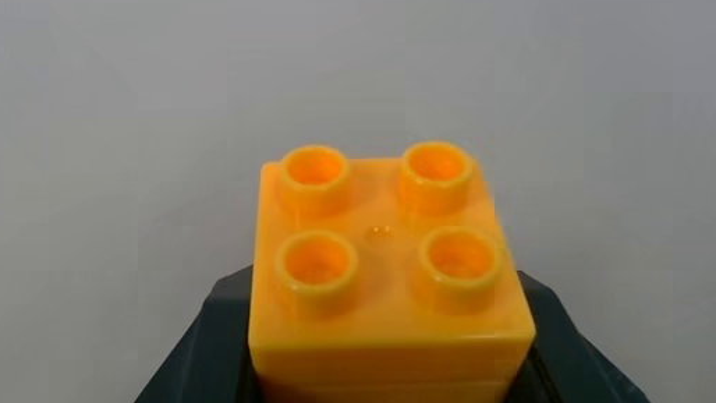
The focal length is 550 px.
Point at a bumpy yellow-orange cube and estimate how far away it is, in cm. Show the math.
Pixel: (392, 332)
Opposite edges: (251, 311), (527, 305)
Size in pixels = sqrt((527 - 251)**2 + (311 - 305)**2) = 276 px
Real size ~ 3.2 cm
Depth = focal length * real size / size in pixels = 550 * 3.2 / 276 = 6.4 cm
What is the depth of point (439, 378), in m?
0.07
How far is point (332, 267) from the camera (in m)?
0.07
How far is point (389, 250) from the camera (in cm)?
7.0
